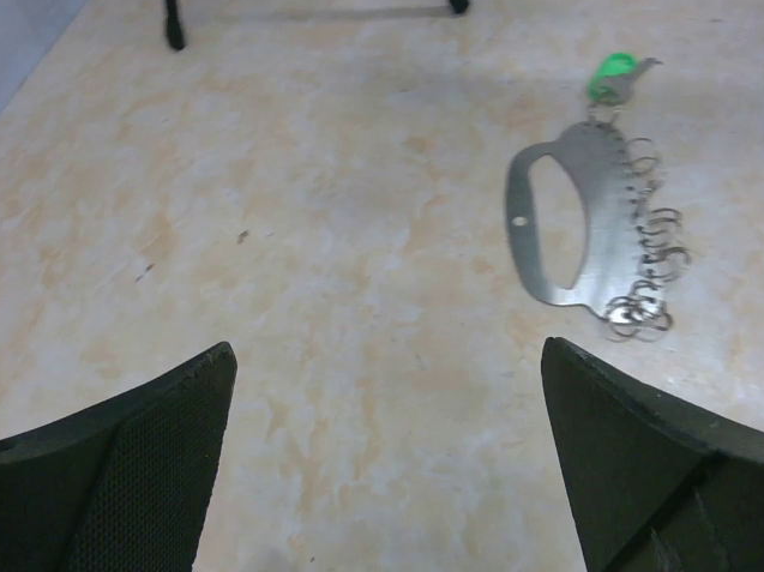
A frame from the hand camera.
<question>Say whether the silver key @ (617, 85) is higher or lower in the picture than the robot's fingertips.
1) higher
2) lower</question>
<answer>1</answer>
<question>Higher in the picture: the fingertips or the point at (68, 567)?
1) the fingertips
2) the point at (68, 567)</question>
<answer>1</answer>
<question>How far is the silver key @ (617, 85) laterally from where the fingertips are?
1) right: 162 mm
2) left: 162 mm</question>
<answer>1</answer>
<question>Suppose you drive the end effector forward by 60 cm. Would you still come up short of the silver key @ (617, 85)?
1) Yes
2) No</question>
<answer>2</answer>
